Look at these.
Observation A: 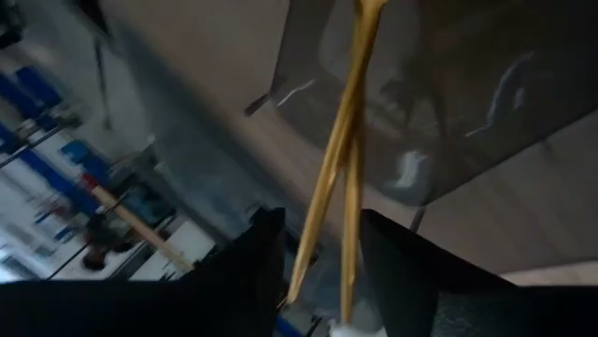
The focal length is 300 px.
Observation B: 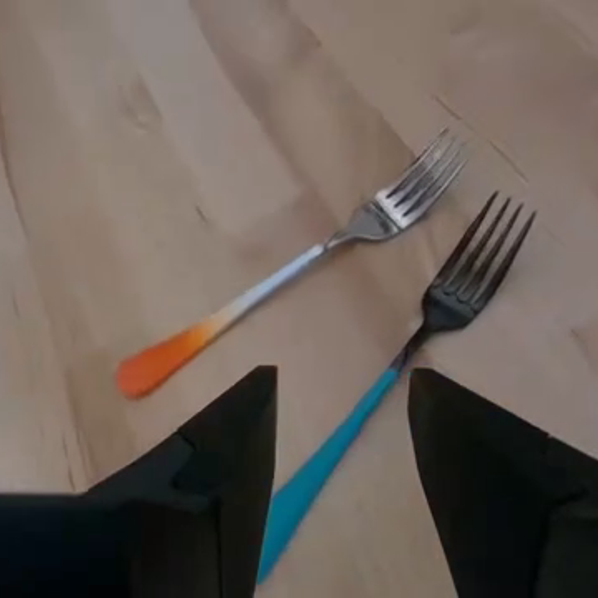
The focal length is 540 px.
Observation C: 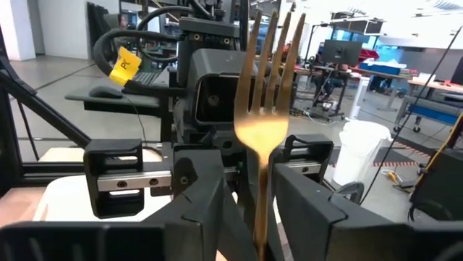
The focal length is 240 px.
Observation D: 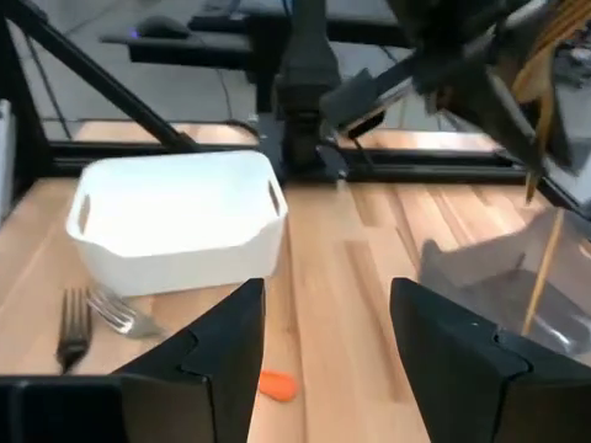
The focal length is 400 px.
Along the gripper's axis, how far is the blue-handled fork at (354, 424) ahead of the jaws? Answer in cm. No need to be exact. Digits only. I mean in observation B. 7
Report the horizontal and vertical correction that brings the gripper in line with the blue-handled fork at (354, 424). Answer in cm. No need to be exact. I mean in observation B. right 1, down 5
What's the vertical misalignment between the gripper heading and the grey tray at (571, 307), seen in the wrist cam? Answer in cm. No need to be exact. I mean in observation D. down 17
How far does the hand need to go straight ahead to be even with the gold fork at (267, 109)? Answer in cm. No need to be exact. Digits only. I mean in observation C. 2
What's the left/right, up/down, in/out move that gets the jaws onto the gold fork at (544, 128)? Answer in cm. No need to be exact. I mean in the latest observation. right 12, up 3, forward 12
